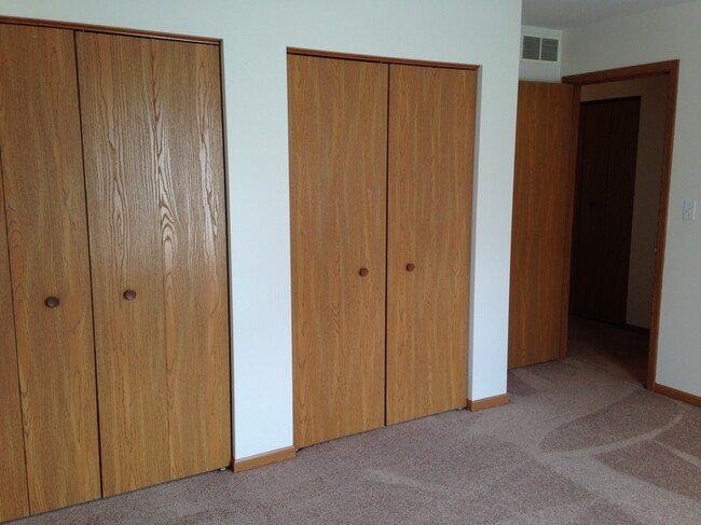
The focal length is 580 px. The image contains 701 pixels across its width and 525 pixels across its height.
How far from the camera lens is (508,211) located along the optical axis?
3434 millimetres

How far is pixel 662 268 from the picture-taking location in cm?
369

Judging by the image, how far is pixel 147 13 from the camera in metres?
2.34

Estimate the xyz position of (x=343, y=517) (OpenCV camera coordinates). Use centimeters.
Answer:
(-3, 105, 240)

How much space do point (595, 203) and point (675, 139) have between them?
1.96 metres

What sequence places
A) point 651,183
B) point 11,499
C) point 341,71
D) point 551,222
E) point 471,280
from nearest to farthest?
point 11,499
point 341,71
point 471,280
point 551,222
point 651,183

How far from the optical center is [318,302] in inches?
115

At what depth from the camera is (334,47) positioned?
2.76 metres

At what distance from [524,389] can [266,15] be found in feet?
8.99

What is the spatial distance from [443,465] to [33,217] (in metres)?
2.11

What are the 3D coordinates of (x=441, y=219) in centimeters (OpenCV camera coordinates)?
(51, -24, 324)

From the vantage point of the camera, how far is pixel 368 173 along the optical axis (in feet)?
9.77

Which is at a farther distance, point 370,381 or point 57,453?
point 370,381

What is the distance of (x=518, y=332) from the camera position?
4.20 m

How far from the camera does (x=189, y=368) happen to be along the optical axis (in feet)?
8.64

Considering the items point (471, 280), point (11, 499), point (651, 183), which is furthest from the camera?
point (651, 183)

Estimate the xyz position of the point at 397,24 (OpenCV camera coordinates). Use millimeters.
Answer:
(234, -1190, 2918)

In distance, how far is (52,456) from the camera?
2.41 m

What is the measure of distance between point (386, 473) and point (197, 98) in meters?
1.90

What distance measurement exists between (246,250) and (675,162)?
270cm

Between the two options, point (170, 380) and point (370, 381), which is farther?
point (370, 381)

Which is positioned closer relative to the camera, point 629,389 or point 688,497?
point 688,497

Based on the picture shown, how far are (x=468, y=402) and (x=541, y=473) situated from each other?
780mm
